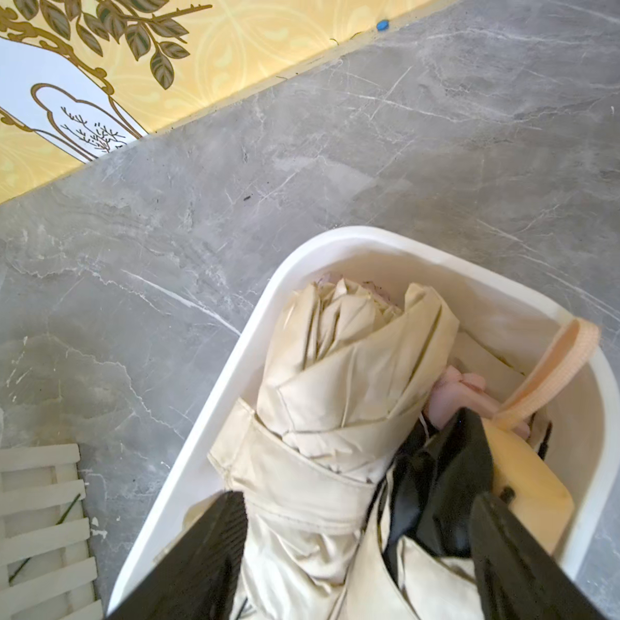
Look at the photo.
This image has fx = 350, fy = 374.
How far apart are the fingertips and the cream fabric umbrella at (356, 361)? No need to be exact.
2 inches
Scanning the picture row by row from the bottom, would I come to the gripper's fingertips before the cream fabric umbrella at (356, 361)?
yes
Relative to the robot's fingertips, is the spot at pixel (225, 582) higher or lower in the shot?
lower
